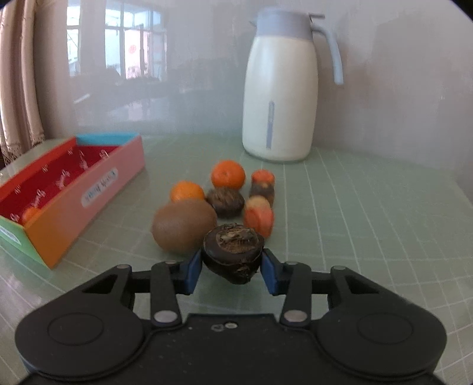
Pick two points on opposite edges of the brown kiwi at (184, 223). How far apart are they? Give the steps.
Physical span ≈ 4.5 cm
Endpoints: (184, 200), (184, 253)
Apparent span = 253 − 200 = 53 px
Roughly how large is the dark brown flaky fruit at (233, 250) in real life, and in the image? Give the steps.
Physical span ≈ 3.6 cm
Endpoints: (206, 234), (259, 266)
Apparent span = √((259 − 206)² + (266 − 234)²) = 62 px
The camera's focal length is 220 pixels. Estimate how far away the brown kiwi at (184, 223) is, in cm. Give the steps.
Distance = focal length × physical span / apparent span = 220 × 4.5 / 53 = 18.7 cm
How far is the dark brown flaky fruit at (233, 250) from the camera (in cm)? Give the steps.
Distance = focal length × physical span / apparent span = 220 × 3.6 / 62 = 12.8 cm
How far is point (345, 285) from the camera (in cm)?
7.1
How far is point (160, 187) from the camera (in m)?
0.292
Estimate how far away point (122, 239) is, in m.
0.209
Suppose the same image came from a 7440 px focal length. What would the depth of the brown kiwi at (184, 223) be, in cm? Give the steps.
Distance = focal length × physical span / apparent span = 7440 × 4.5 / 53 = 631.7 cm
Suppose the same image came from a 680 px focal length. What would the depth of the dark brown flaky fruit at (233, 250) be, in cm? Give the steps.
Distance = focal length × physical span / apparent span = 680 × 3.6 / 62 = 39.5 cm
